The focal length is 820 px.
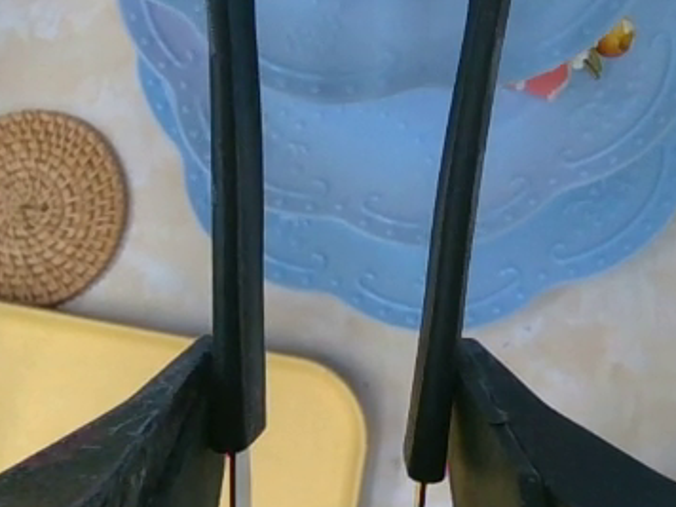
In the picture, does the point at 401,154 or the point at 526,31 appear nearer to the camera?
the point at 526,31

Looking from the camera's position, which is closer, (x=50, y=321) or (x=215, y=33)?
(x=215, y=33)

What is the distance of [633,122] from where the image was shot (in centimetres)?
25.9

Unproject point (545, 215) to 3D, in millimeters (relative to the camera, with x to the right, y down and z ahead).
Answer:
(93, -17, 363)

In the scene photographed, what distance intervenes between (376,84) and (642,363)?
9.40 inches

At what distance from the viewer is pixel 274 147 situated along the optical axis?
0.285m

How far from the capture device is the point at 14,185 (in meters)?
0.401

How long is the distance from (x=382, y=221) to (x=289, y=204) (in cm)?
3.2

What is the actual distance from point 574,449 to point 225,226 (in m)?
0.059

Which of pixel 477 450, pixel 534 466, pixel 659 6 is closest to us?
pixel 534 466

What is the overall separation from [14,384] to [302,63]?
27.1 cm

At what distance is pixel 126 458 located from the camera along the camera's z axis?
0.291 feet

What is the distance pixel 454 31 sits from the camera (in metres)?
0.173

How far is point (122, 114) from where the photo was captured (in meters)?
0.403

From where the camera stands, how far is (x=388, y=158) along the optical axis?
27.8 centimetres

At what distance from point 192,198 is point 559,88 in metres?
0.184

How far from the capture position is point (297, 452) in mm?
367

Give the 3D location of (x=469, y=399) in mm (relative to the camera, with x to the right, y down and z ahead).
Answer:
(19, 21, 116)

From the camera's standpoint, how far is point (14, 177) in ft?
1.318

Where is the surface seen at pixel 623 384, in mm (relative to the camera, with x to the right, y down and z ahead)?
(127, 58, 361)

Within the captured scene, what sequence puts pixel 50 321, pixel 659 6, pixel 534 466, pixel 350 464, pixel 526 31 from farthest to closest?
1. pixel 50 321
2. pixel 350 464
3. pixel 659 6
4. pixel 526 31
5. pixel 534 466

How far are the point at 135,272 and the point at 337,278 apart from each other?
0.099 meters

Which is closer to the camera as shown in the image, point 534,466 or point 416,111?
point 534,466
